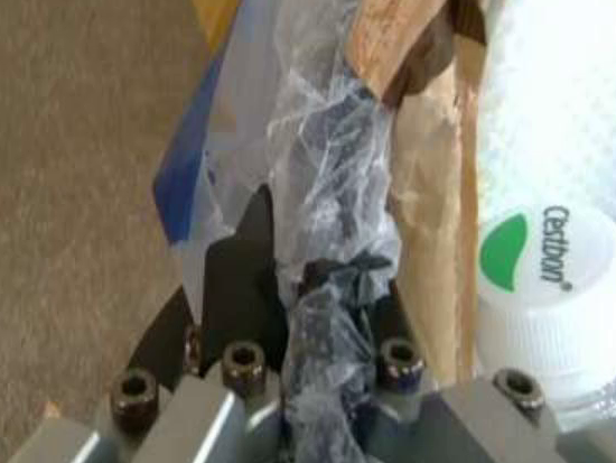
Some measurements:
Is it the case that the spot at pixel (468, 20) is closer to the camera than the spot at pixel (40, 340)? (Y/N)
Y.

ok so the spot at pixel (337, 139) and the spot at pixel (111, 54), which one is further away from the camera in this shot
The spot at pixel (111, 54).

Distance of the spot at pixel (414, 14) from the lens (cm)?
Approximately 11.7 cm.

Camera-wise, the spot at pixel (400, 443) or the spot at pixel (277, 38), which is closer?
The spot at pixel (400, 443).

